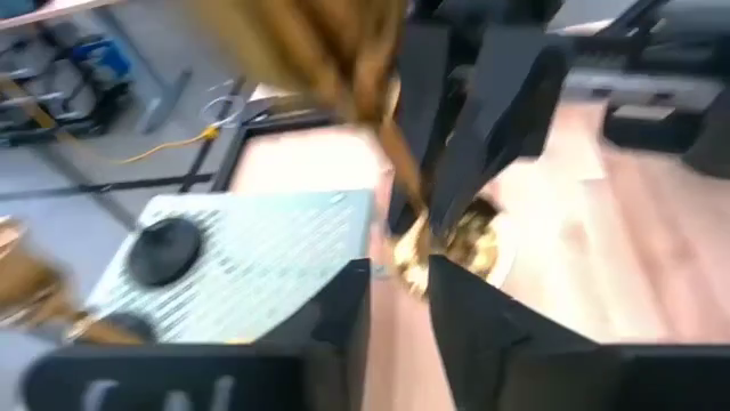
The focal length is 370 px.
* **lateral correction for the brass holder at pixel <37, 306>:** left
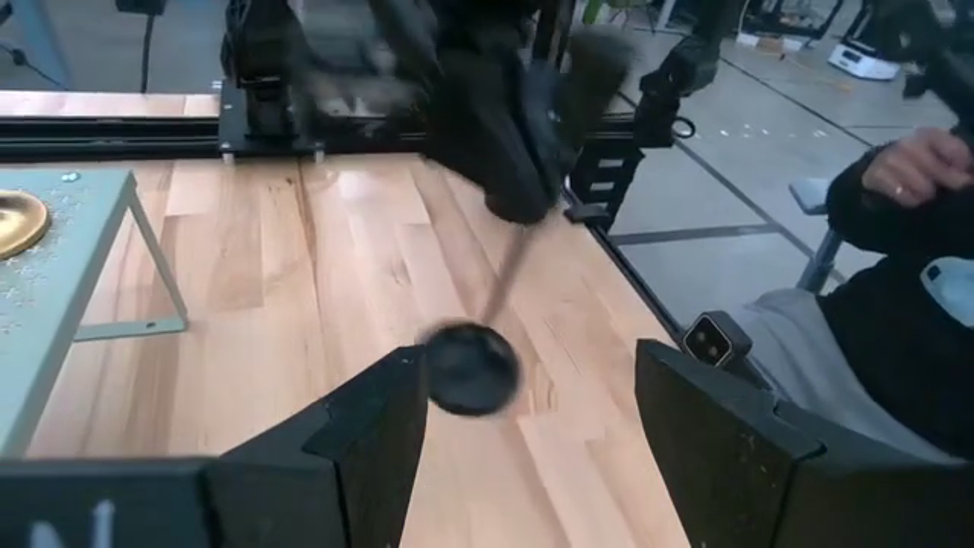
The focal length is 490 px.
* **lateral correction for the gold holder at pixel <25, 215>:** left
